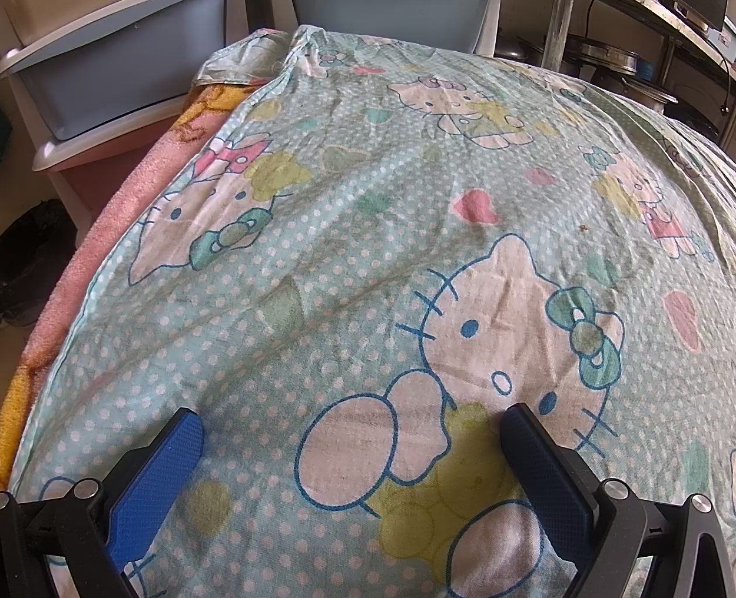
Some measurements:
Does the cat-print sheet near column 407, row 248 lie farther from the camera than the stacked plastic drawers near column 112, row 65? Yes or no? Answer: No.
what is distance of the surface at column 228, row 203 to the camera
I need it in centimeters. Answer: Around 15.5 centimeters.
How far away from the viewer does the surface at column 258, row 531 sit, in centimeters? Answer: Somewhere near 8.2 centimeters.
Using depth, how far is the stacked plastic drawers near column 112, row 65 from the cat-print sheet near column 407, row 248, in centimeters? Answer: Best guess: 41.7 centimeters.
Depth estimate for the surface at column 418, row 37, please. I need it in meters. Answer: That's 0.403 meters.
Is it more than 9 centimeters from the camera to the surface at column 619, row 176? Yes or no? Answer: Yes.
